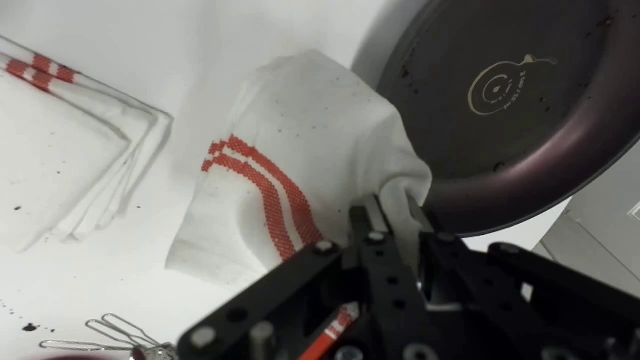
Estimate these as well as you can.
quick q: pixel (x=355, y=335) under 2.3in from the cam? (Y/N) N
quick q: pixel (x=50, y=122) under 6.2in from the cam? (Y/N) N
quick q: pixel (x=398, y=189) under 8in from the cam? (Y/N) Y
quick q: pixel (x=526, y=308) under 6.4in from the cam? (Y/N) Y
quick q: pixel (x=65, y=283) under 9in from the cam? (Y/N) N
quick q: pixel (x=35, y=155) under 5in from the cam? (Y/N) N
